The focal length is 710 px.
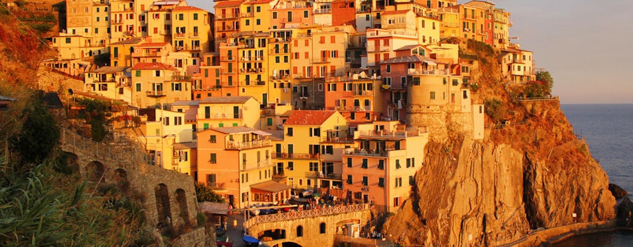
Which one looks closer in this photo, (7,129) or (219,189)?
(7,129)

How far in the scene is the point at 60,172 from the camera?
26.2 m

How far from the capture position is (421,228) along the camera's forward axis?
5116 centimetres

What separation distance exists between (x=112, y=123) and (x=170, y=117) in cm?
650

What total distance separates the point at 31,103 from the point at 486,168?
38.6 m

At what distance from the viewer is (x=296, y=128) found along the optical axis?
5666 centimetres

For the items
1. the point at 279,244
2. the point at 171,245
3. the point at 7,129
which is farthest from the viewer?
the point at 279,244

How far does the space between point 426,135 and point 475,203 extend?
21.3 ft

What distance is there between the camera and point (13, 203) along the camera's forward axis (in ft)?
47.6

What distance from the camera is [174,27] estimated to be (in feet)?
247

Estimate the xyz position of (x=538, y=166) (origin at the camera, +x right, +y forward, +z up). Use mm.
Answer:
(19307, 61594, -3743)

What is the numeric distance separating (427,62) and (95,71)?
108ft

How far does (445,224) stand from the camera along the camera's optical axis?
51875 mm

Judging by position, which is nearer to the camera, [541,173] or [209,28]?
[541,173]

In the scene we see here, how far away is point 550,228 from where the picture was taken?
196 feet

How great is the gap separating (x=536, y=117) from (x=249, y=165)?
30.3 metres

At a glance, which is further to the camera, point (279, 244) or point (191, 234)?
point (279, 244)

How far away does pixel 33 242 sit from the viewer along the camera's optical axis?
43.5 feet

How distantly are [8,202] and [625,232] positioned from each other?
196 ft

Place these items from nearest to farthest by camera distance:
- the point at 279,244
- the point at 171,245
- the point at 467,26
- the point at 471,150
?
1. the point at 171,245
2. the point at 279,244
3. the point at 471,150
4. the point at 467,26

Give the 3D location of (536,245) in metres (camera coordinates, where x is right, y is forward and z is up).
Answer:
(17.58, 56.56, -9.77)

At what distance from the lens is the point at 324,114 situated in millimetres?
57219

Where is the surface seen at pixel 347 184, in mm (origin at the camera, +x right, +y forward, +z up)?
(2317, 53531, -4657)
